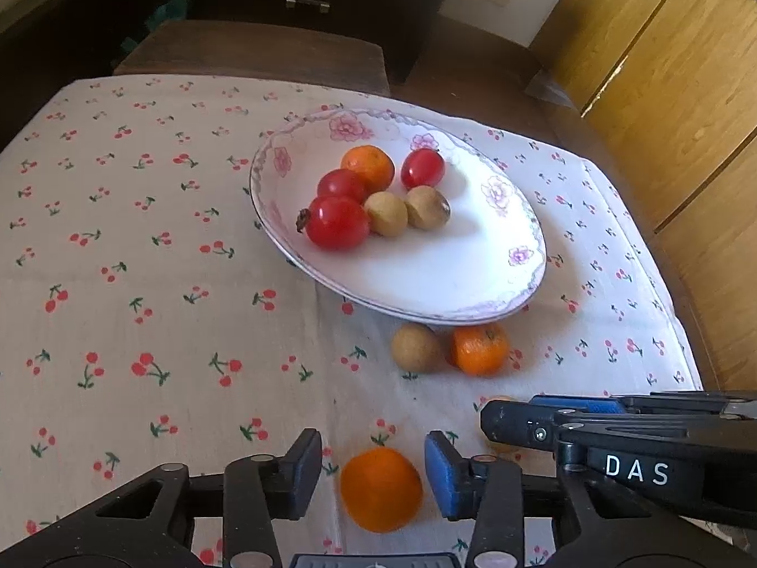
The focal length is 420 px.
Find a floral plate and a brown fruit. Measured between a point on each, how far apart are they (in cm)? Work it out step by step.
Floral plate: pixel (470, 271), depth: about 24.8 cm
Brown fruit: pixel (427, 206), depth: about 23.6 cm
Gap across the image: about 4.6 cm
Depth gap = 24.8 - 23.6 = 1.2 cm
Total distance = sqrt(gap across the image^2 + depth gap^2) = sqrt(4.6^2 + 1.2^2) = 4.8 cm
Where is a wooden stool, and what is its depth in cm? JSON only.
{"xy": [178, 46], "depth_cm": 30.7}
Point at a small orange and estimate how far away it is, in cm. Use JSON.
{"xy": [366, 161], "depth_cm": 23.5}
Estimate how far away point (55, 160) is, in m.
0.201
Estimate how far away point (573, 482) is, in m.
0.087
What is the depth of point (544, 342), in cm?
24.9
